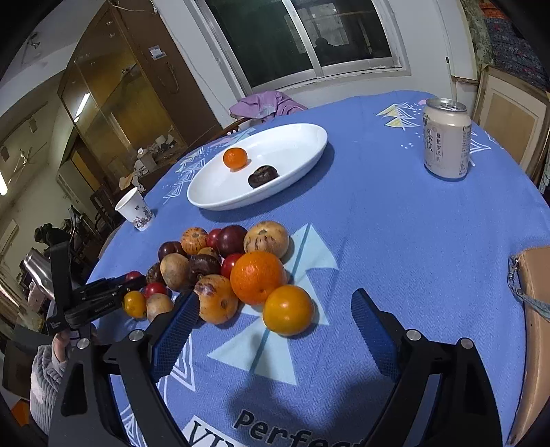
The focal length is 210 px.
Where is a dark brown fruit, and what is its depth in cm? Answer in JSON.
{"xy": [264, 174], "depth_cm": 28.6}
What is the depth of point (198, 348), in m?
0.17
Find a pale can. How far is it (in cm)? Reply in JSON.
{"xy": [446, 154], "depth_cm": 16.9}
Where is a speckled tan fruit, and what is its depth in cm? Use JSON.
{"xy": [268, 236], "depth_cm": 19.5}
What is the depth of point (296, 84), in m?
1.18
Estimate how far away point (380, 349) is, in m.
0.07
